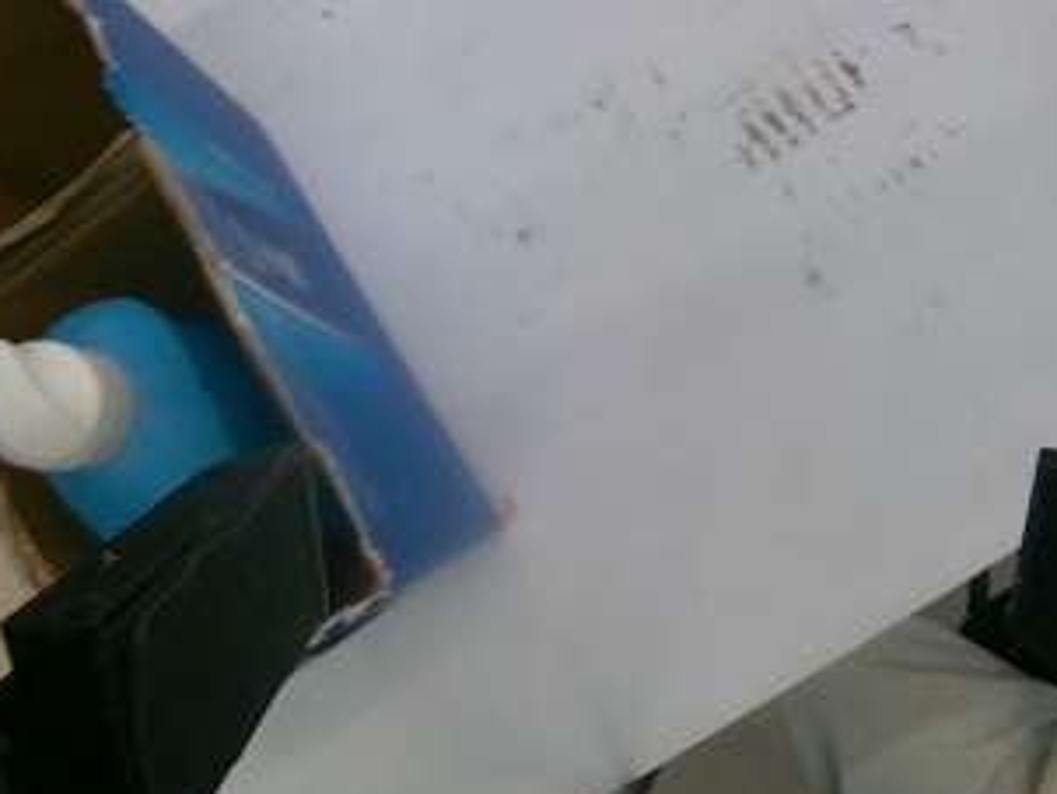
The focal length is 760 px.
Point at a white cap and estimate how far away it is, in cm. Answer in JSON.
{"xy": [43, 390], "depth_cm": 18.5}
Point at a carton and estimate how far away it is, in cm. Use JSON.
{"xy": [120, 208], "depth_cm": 24.2}
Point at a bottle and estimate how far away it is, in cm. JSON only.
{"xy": [120, 403], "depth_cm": 20.1}
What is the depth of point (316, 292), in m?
0.301
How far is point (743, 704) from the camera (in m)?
0.367
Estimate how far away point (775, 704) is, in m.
0.539
